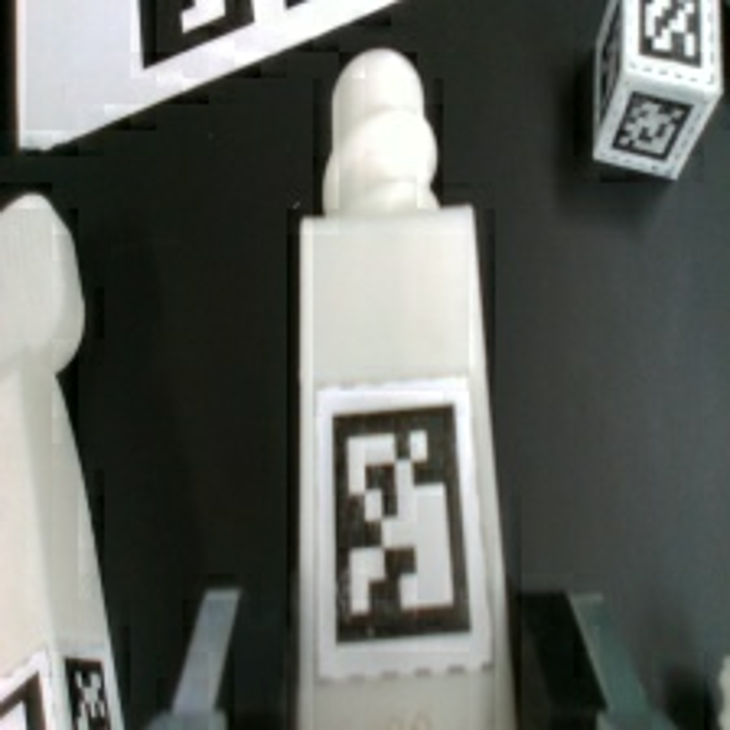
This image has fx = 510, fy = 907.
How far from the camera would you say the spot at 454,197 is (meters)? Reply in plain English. The distance between the lens and the spot at 454,197 is 0.193 meters.
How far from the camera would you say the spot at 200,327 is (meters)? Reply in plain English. The distance between the lens and the spot at 200,327 is 0.188 meters.
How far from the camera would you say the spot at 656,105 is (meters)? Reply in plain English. The distance between the lens and the spot at 656,105 is 0.174 meters.
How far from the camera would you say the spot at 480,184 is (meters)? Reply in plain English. The distance between the lens and the spot at 480,184 is 0.193 meters.
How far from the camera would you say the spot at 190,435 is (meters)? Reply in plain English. The distance between the lens and the spot at 190,435 is 0.180 meters.
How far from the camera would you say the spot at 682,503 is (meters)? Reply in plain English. The distance between the lens and the spot at 682,503 is 0.167 meters.
